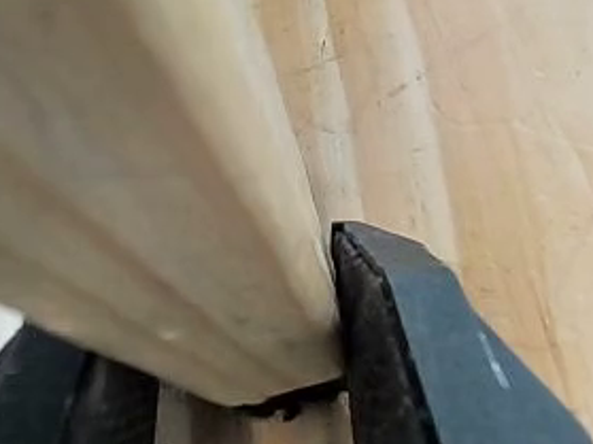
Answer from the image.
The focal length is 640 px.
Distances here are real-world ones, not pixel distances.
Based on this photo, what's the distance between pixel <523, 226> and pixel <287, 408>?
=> about 51 millimeters
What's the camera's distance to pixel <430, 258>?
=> about 77 millimeters
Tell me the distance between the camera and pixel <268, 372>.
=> about 80 millimeters
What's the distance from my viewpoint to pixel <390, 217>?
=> about 114 millimeters
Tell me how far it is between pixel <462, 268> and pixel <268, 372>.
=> about 43 millimeters
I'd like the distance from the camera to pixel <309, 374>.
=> about 85 millimeters
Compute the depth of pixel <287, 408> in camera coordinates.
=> about 95 millimeters
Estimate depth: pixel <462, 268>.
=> about 109 millimeters
